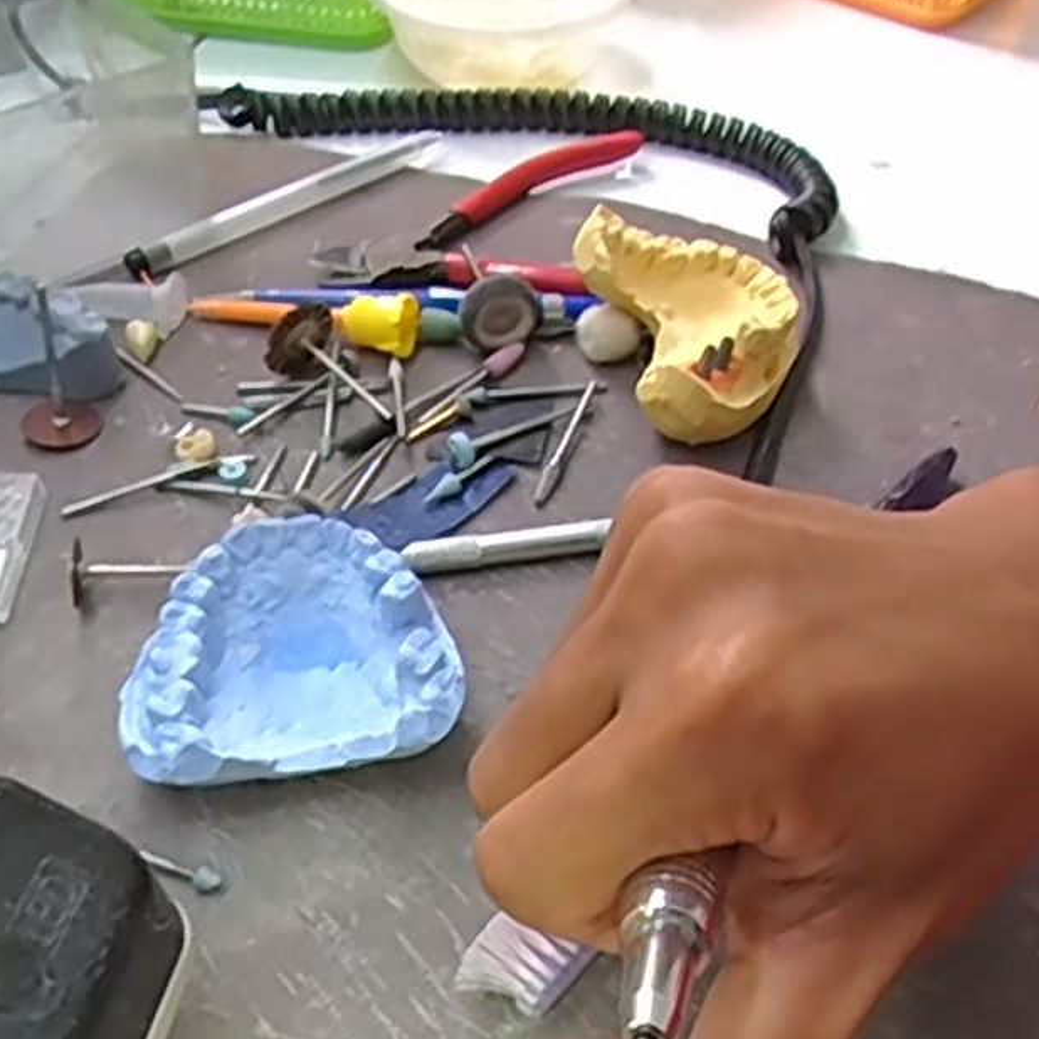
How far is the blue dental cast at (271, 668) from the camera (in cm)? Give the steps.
Endpoints: (120, 691), (465, 691)
Actual size ≈ 7.7 cm
Apparent size = 465 - 120 = 345 px
Focal length ≈ 1150 px
Distance = focal length · actual size / apparent size = 1150 · 7.7 / 345 = 25.7 cm
